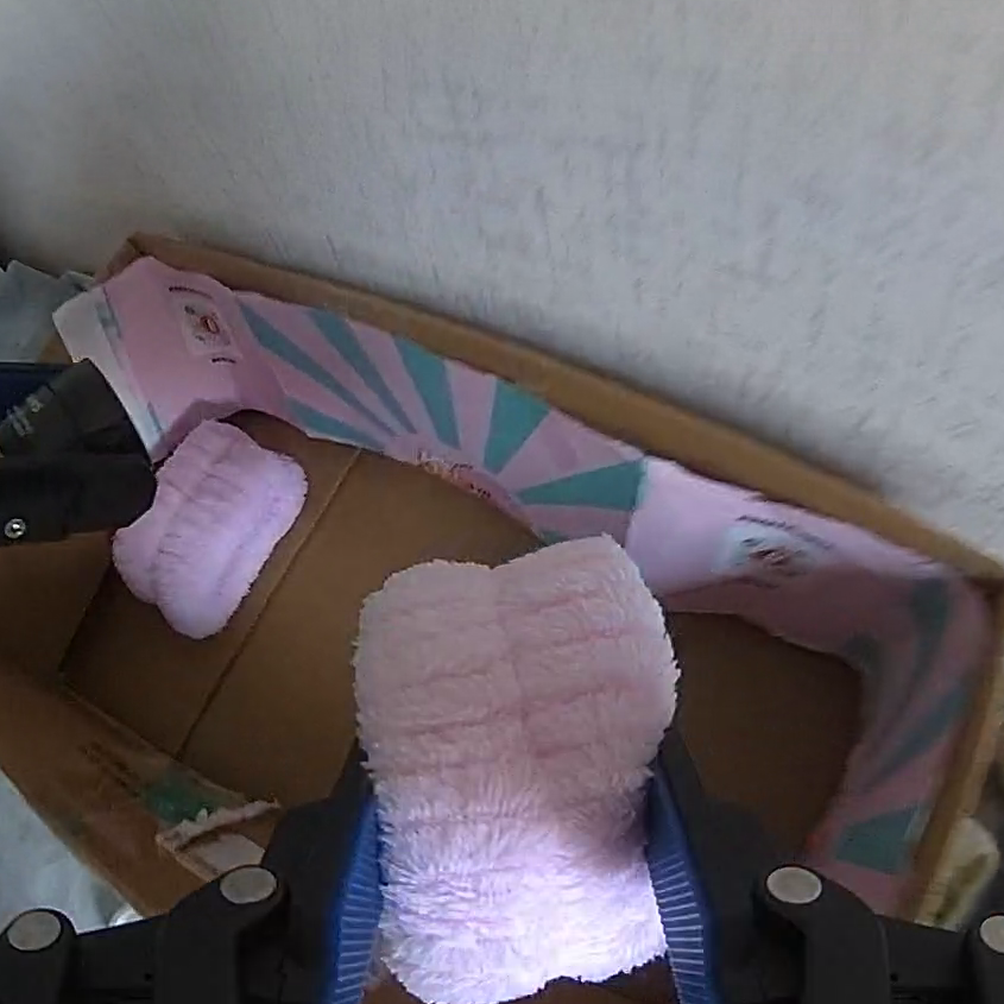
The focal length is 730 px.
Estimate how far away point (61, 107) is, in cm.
16.8
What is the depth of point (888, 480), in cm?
16.0
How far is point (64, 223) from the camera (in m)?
0.24
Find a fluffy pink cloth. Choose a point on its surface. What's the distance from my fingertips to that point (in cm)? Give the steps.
Where the fingertips would meet: pixel (523, 764), depth ≈ 12.9 cm
Fluffy pink cloth: pixel (516, 695), depth ≈ 10.6 cm
Forward = object depth − fingertip depth = 10.6 − 12.9 = -2.3 cm
Right of the fingertips ≈ -0.1 cm
Down from the fingertips ≈ -1.7 cm
Distance = √(forward² + right² + down²) = √((-2.3)² + (-0.1)² + (-1.7)²) = 2.9 cm
